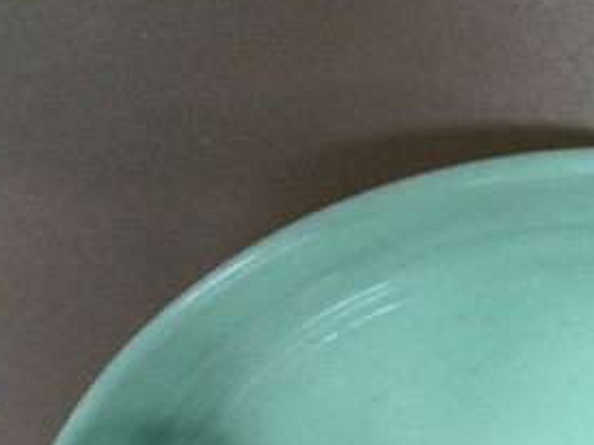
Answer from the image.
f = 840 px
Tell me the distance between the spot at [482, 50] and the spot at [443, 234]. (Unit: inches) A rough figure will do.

Looks like 1 inch.

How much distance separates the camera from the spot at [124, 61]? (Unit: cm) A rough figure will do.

The spot at [124, 61] sits about 14 centimeters away.

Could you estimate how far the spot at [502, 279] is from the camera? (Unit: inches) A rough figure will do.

5 inches, roughly.

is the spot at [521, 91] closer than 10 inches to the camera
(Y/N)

Y

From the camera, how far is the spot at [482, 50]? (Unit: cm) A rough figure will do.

Estimated at 13 centimeters.

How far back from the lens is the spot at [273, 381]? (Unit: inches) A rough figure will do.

The spot at [273, 381] sits about 6 inches away.

